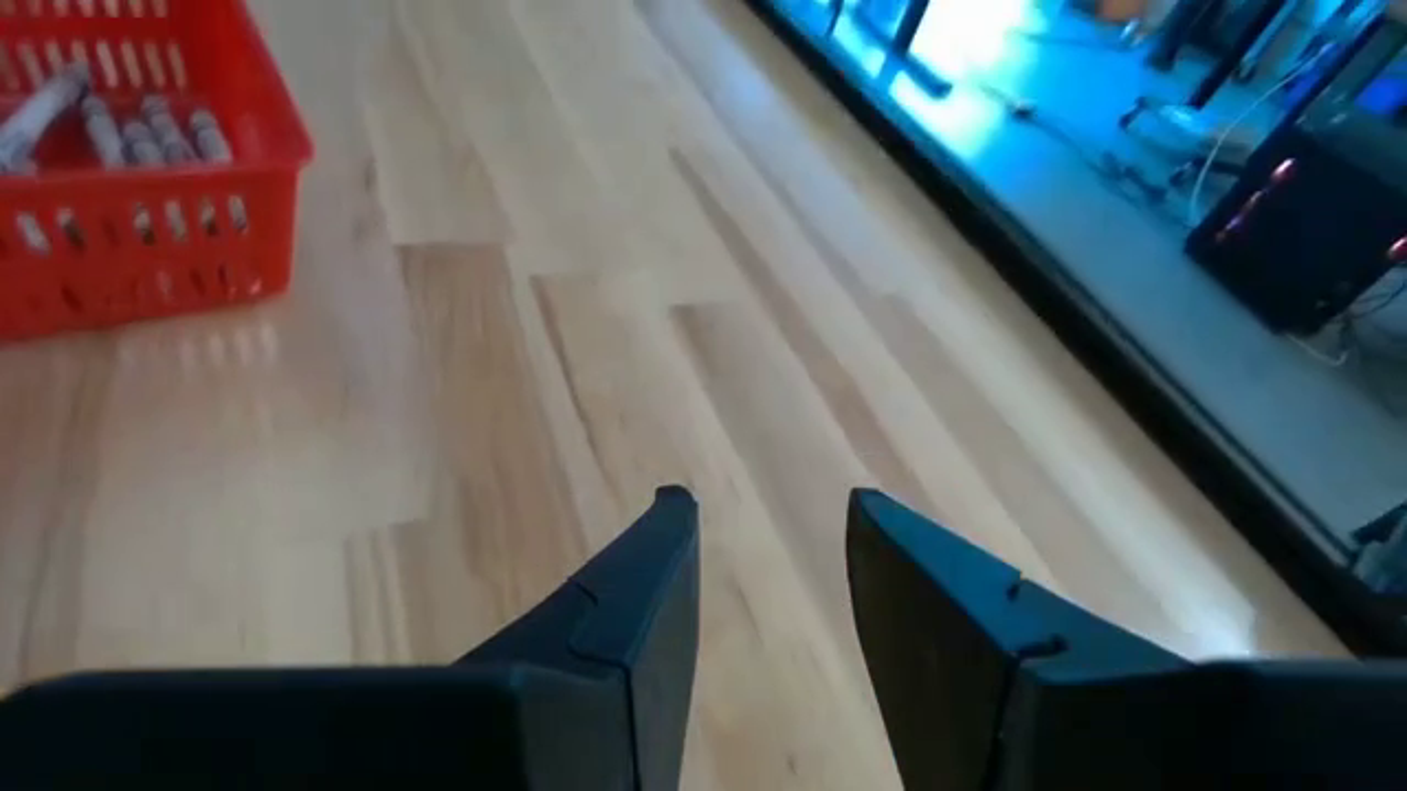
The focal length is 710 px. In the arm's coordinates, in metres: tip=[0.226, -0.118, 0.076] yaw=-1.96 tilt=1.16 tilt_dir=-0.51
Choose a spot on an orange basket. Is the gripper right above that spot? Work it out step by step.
Orange basket: at (135, 244)
Spot straight below the gripper: (664, 732)
Offset right in the image ≈ -0.159 m
Offset up in the image ≈ 0.099 m
Image right, in the arm's axes = (cos(yaw), sin(yaw)) = (cos(-1.96), sin(-1.96)) = (-0.379, -0.925)
Image up, in the arm's axes = (-sin(yaw), cos(yaw)) = (0.925, -0.379)
Move = offset right × image right + offset up × image up = -0.159 × (-0.379, -0.925) + 0.099 × (0.925, -0.379) = (0.152, 0.110) m
Goal = tip + move = (0.226, -0.118) + (0.152, 0.110) = (0.378, -0.008) m
Length of the move = √(0.152² + 0.110²) = 0.188 m
Lined up (within 0.02 m)? 0.188 ≥ 0.02, so no
